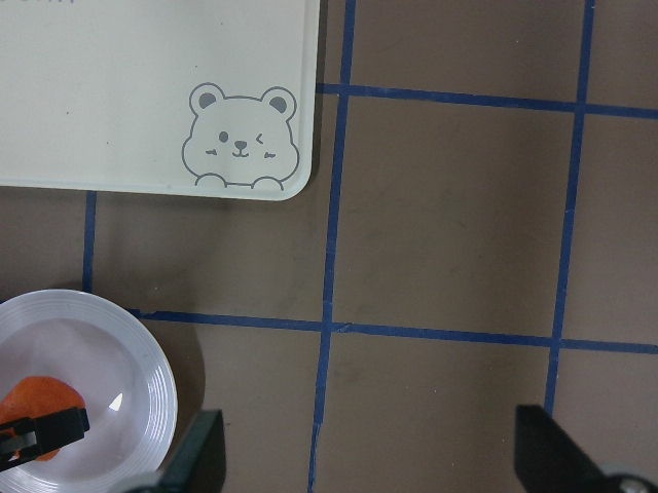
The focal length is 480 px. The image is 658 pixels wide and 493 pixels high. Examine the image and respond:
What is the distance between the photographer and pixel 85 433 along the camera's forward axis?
488mm

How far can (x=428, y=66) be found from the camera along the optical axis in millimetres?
474

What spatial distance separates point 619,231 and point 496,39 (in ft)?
0.758

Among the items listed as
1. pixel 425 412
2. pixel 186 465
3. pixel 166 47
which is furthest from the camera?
pixel 425 412

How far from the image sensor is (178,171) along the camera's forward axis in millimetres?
477

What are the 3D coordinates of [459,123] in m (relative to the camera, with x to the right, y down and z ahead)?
(0.128, -0.123, 0.478)

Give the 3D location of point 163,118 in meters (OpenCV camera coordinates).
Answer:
(-0.165, -0.127, 0.473)

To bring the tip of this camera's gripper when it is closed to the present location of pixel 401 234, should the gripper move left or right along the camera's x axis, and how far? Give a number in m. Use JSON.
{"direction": "right", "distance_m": 0.060}

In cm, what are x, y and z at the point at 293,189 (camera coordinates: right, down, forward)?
(-3.8, -5.7, 48.0)

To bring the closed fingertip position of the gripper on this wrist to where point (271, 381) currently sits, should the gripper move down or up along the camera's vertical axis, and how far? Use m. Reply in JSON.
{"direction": "down", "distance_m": 0.082}

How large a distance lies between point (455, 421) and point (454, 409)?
0.013 metres

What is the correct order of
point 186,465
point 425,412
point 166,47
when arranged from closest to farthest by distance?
point 186,465 < point 166,47 < point 425,412

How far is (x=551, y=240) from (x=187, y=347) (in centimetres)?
38.8

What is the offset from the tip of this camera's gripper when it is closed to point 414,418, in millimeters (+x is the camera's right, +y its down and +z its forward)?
(76, 122, 339)

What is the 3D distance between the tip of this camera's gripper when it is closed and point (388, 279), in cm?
33.3

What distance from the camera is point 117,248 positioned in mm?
484

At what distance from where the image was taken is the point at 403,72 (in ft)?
1.557

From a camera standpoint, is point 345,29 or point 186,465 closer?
point 186,465

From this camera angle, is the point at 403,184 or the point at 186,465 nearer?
the point at 186,465

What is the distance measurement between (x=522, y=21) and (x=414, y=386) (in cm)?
38.4

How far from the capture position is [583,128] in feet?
1.572

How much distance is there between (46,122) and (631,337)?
63.3 cm

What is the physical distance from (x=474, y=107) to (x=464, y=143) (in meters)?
0.037

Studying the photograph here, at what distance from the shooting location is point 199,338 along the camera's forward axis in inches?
19.36

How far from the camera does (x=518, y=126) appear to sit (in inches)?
18.85

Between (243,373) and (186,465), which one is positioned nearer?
(186,465)

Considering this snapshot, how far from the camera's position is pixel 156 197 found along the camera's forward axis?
481 millimetres
